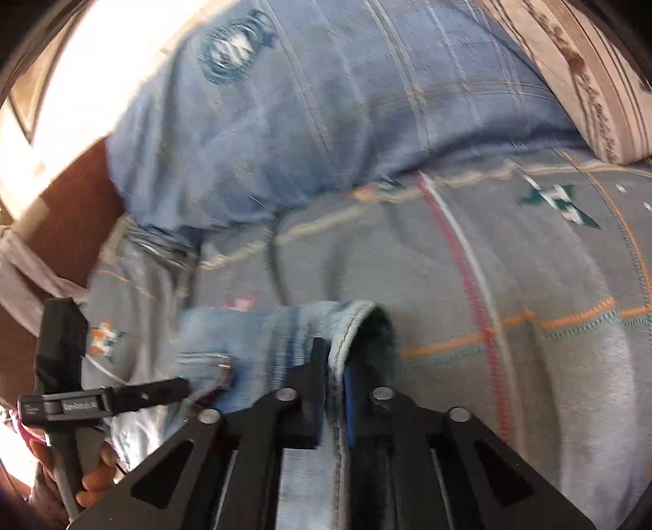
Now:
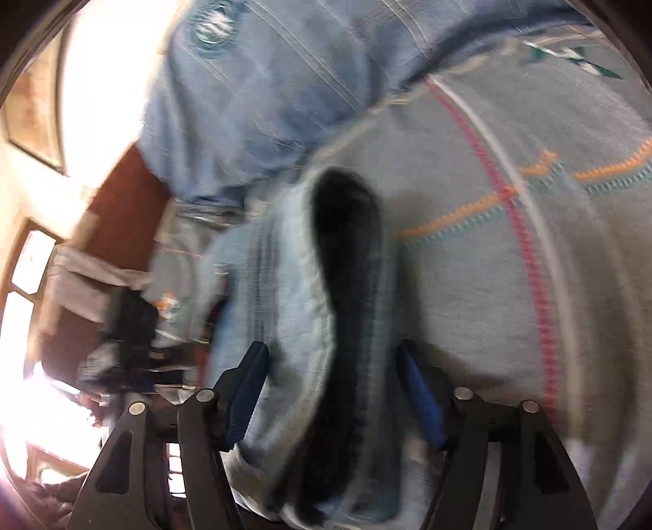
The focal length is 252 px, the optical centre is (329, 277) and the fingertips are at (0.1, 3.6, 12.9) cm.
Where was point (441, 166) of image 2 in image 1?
[431, 292]
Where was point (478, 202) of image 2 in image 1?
[463, 337]
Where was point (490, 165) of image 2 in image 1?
[477, 305]
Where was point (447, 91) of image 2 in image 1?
[443, 209]
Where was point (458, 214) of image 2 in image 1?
[445, 344]
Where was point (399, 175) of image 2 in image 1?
[390, 290]
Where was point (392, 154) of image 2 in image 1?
[382, 262]
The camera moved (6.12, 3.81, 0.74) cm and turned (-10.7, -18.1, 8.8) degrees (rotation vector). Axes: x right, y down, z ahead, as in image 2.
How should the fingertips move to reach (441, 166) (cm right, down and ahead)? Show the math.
In image 1: (431, 292)
Lens distortion: noticeable, but triangulation still works here
Without the rotation = (431, 292) rotated by (10.7, 18.1, -8.8) degrees = (541, 216)
Disparity in x = 541 - 441 = 100 px
Pixels from centre = 541 - 329 = 212 px
Depth = (focal length × move right - pixels from centre × move ahead) / disparity = (252 × 6.12 - 212 × 0.74) / 100 = (1542.24 - 156.88) / 100 = 1385.36 / 100 = 13.9 cm
Right of the camera ≈ 7.3 cm
Down from the camera ≈ -7.2 cm
Offset = (right, down, depth) - fingertips = (7.3, -7.2, 13.9) - (0.1, 3.6, 12.9) = (7.2, -10.8, 1.0) cm
Between the fingers? no
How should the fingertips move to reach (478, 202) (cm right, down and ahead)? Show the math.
In image 1: (463, 337)
Lens distortion: noticeable, but triangulation still works here
Without the rotation = (463, 337) rotated by (10.7, 18.1, -8.8) degrees = (592, 265)
Disparity in x = 592 - 478 = 114 px
Pixels from centre = 592 - 329 = 263 px
Depth = (focal length × move right - pixels from centre × move ahead) / disparity = (252 × 6.12 - 263 × 0.74) / 114 = (1542.24 - 194.62) / 114 = 1347.62 / 114 = 11.8 cm
Right of the camera ≈ 8.4 cm
Down from the camera ≈ -4.2 cm
Offset = (right, down, depth) - fingertips = (8.4, -4.2, 11.8) - (0.1, 3.6, 12.9) = (8.3, -7.8, -1.1) cm
Between the fingers? no
